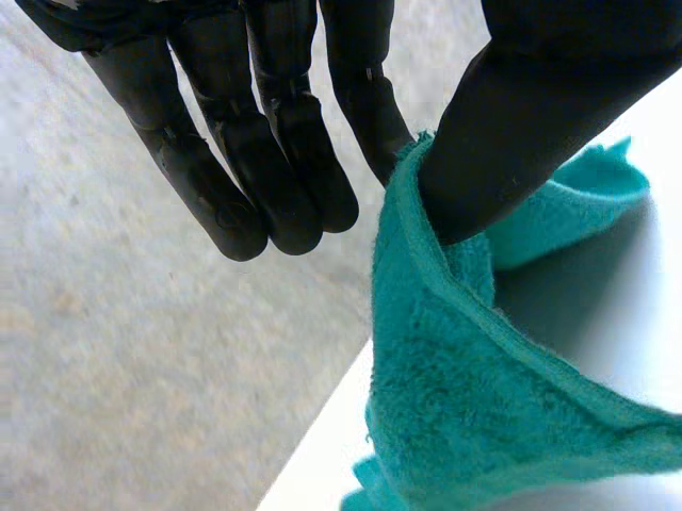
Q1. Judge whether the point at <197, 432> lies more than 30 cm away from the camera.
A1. yes

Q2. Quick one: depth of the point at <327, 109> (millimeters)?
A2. About 734 mm from the camera.

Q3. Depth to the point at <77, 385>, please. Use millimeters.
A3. The depth is 581 mm.

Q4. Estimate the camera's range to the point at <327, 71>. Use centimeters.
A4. Roughly 74.1 cm.

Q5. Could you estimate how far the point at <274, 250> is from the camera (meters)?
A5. The depth is 0.683 m.

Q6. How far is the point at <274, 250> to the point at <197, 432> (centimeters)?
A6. Looks like 30.1 cm.

